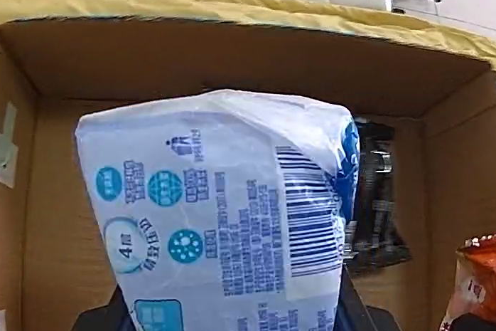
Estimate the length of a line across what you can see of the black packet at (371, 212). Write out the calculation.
Actual size ≈ 11.1 cm
Edge pixels: (359, 120), (379, 269)
Apparent size = sqrt((379 - 359)^2 + (269 - 120)^2) = 150 px
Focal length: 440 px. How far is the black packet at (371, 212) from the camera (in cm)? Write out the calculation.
Distance = focal length * actual size / apparent size = 440 * 11.1 / 150 = 32.6 cm
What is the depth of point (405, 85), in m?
0.29
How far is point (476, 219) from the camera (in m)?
0.27
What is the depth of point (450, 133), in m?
0.30
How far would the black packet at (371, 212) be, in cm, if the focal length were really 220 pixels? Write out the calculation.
Distance = focal length * actual size / apparent size = 220 * 11.1 / 150 = 16.3 cm
